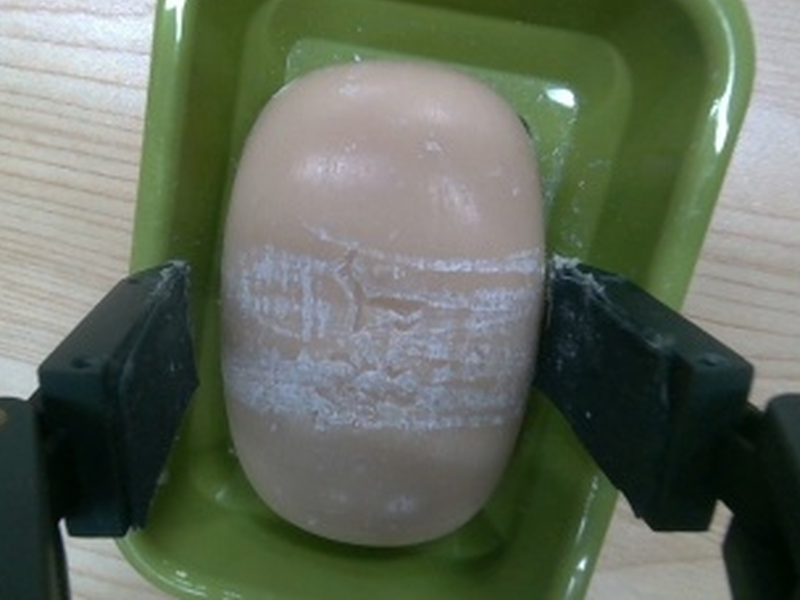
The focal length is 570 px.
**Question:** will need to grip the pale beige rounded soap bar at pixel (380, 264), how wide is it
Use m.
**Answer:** 0.045 meters.

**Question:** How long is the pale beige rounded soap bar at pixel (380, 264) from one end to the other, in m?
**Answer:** 0.070 meters.

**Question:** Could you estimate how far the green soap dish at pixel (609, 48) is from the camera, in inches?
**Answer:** 4.1 inches.

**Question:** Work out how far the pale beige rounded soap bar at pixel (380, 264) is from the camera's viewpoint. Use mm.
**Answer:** 76 millimeters.

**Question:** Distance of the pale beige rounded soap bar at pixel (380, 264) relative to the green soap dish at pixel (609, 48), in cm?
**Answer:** 6.7 centimeters.

